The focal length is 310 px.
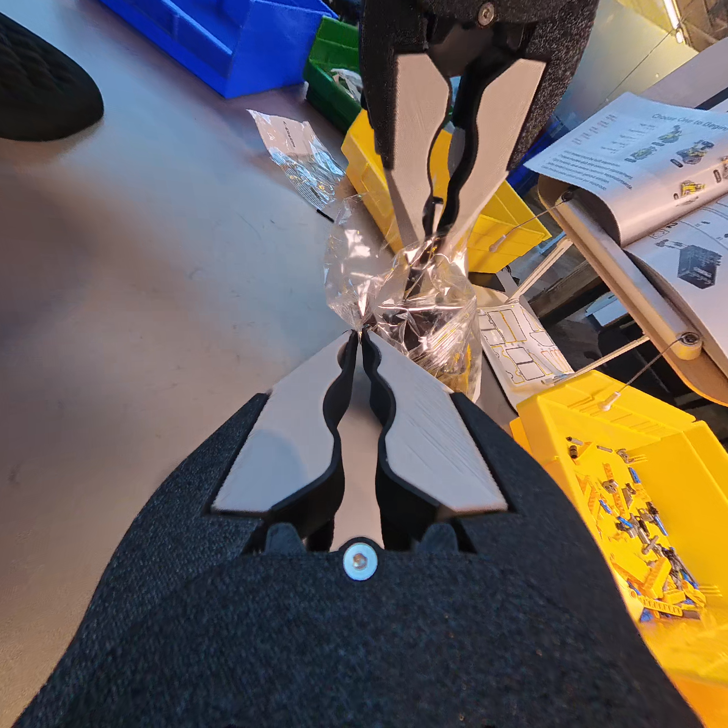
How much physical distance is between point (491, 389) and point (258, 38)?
50.1 centimetres

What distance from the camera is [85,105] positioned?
24.8 cm

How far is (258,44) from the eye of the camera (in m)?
0.37

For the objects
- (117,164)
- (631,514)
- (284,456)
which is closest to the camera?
(284,456)

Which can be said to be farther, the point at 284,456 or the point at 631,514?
the point at 631,514

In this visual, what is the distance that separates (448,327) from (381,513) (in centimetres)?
13.6

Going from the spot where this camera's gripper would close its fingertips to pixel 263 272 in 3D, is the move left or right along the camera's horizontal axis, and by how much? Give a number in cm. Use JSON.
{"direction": "left", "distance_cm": 9.0}

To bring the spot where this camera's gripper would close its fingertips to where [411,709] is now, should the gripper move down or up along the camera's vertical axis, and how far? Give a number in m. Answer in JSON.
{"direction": "down", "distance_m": 0.057}

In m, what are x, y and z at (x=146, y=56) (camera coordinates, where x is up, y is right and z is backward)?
(0.348, -0.246, -0.346)

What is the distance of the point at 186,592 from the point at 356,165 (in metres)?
0.48

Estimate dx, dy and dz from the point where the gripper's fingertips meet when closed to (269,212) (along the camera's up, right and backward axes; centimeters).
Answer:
(14.4, -9.9, -16.8)

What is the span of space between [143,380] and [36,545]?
8.5cm

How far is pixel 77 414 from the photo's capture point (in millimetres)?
157

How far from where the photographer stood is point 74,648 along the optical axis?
0.04 m

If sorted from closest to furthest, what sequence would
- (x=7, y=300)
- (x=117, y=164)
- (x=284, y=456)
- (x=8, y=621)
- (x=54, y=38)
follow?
(x=284, y=456), (x=8, y=621), (x=7, y=300), (x=117, y=164), (x=54, y=38)

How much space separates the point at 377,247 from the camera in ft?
1.31

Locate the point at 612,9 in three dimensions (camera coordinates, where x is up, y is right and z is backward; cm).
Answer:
(369.8, 259.8, -318.7)

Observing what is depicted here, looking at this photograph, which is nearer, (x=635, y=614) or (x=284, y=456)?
(x=284, y=456)

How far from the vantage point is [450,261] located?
173 millimetres

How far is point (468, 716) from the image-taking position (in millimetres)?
37

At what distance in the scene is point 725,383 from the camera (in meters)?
0.26

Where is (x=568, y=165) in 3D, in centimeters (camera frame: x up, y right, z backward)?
(22.2, 22.9, -34.1)

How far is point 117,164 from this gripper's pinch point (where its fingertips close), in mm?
268

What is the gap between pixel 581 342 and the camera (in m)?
2.79

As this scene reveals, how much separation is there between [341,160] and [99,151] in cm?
32.5

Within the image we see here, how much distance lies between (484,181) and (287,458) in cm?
16.6

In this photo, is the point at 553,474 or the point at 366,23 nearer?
the point at 366,23
